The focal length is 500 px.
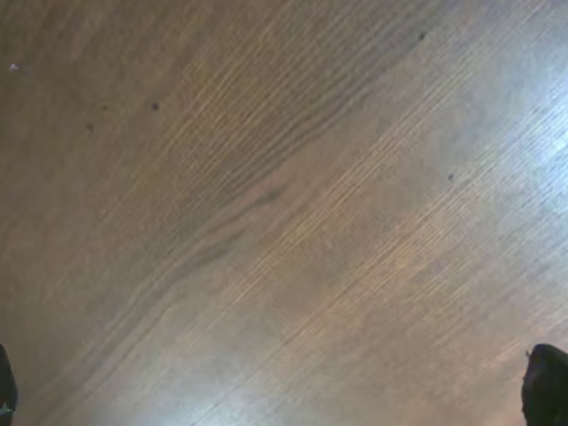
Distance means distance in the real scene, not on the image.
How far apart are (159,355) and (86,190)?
12.5 cm

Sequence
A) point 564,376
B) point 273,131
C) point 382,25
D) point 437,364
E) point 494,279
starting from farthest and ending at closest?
point 437,364
point 494,279
point 273,131
point 382,25
point 564,376

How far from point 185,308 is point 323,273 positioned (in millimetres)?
94

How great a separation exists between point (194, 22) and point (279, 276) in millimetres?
158

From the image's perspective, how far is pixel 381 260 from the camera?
1.005ft

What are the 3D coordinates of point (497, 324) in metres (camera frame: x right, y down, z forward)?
(0.136, 0.071, 0.322)

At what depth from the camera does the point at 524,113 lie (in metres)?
0.267

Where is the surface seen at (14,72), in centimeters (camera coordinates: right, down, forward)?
(-15.0, -7.8, 26.6)

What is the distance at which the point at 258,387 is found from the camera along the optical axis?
34.9 centimetres

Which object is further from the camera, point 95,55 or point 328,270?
point 328,270

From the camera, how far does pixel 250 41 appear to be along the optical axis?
0.256 metres

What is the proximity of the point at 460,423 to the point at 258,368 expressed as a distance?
14.9cm

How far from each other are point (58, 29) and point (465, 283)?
0.278 m

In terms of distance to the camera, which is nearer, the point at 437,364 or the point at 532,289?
the point at 532,289

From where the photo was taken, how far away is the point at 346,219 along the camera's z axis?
296mm

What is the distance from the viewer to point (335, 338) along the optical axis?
13.02 inches

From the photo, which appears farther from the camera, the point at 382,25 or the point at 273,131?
the point at 273,131

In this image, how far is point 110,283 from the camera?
1.048 ft

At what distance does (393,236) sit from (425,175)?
0.137 feet

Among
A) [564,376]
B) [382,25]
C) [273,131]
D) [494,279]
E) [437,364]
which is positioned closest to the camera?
[564,376]

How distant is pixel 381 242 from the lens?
0.988 feet

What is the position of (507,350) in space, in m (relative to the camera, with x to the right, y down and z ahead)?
(0.146, 0.090, 0.330)

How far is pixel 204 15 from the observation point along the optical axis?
0.826ft
